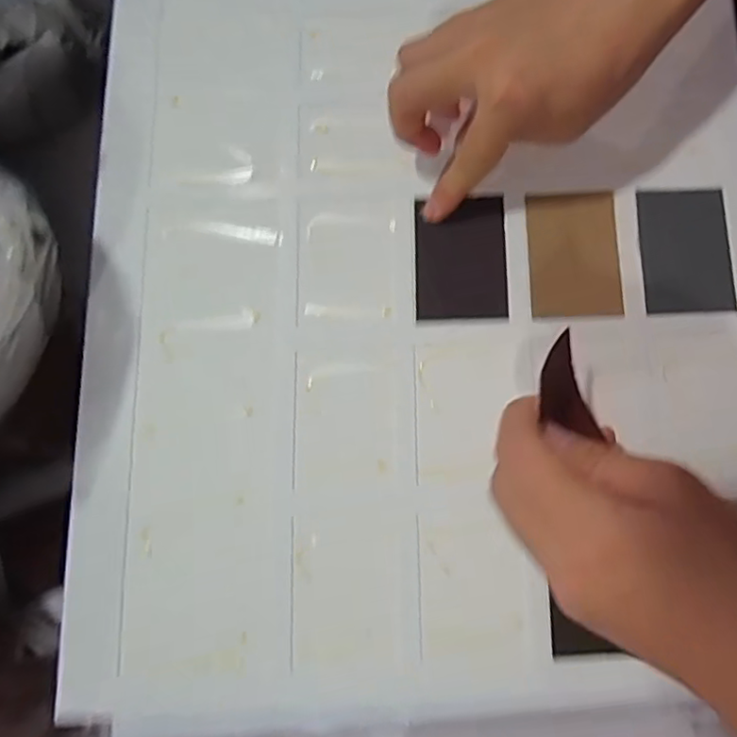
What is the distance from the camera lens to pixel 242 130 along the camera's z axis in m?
0.332

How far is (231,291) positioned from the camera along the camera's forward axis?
33.0 cm

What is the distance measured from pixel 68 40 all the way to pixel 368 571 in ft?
1.059

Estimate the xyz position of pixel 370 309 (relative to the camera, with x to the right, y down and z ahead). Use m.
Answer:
(0.003, -0.032, 0.317)

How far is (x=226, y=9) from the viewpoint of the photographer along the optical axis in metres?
0.345

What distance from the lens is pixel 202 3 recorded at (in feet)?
1.145

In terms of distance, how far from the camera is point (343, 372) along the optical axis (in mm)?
317

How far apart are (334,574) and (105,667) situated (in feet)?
0.358

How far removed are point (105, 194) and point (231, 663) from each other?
239 millimetres

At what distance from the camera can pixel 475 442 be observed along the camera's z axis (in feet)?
1.002

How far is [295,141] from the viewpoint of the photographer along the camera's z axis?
1.082 ft

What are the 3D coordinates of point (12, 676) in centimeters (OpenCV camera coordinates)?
(-15.9, 13.7, 33.4)

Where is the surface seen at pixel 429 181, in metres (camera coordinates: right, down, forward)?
(0.033, -0.101, 0.316)

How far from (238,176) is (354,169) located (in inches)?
2.41

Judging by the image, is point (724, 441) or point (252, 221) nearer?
point (724, 441)

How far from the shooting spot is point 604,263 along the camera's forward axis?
301mm

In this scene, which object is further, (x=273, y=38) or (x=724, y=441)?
(x=273, y=38)

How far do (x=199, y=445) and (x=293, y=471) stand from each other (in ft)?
0.162

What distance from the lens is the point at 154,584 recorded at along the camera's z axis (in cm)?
32.4

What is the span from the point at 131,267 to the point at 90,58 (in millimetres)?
160
